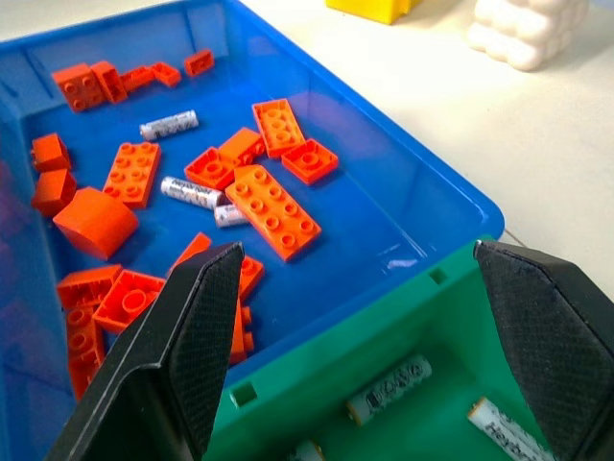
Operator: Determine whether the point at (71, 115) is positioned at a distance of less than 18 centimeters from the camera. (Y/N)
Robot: N
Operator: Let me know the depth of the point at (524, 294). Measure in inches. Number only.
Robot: 3.1
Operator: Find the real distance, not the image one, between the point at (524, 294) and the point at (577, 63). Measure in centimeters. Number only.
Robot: 48.1
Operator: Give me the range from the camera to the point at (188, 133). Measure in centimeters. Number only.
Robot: 32.6
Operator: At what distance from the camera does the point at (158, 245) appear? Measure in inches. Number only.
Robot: 9.8
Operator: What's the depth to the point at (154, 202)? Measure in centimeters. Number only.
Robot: 27.4
